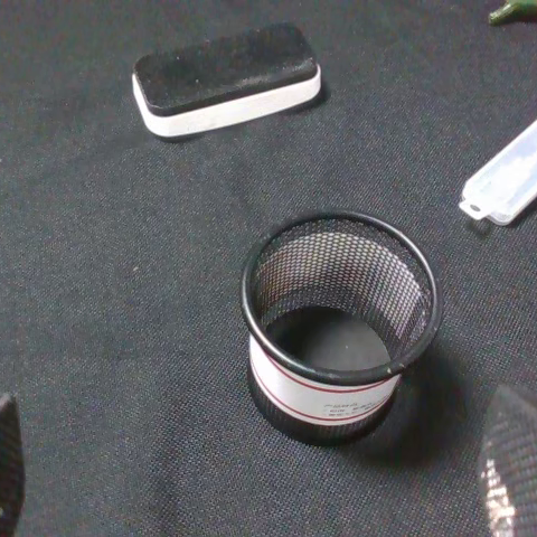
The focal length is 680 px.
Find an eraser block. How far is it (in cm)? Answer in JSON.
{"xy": [226, 81], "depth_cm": 46.1}
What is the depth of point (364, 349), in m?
0.37
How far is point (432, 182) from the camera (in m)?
0.44
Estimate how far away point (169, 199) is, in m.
0.44
